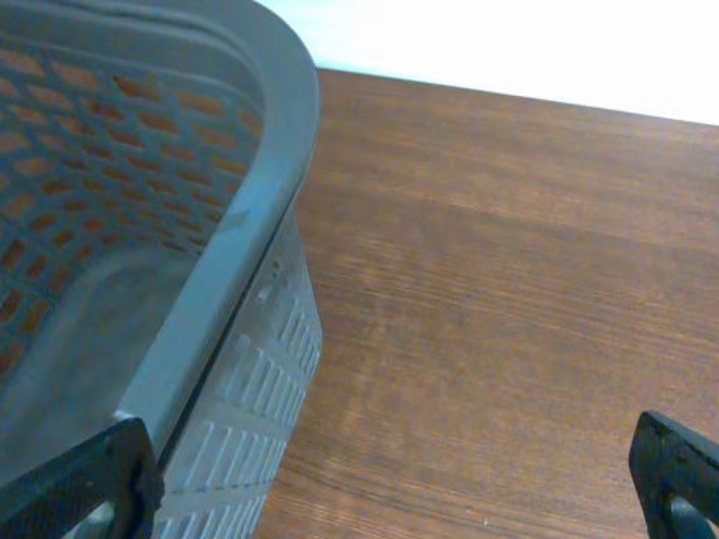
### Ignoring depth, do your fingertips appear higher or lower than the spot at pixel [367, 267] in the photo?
Lower

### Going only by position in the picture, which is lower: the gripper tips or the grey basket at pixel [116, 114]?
The gripper tips

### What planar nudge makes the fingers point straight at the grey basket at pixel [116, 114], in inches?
Left by 6.1 inches, up by 1.3 inches

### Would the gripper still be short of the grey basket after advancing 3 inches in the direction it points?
Yes

